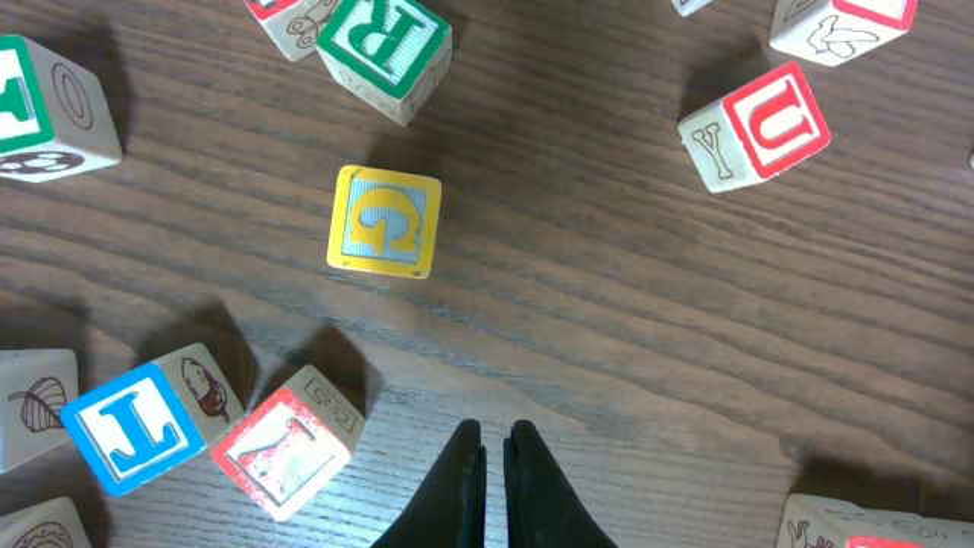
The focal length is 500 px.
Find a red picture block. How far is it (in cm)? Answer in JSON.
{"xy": [282, 446], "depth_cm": 14.4}
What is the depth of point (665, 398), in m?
0.189
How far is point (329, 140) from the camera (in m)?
0.171
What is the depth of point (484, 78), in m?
0.176
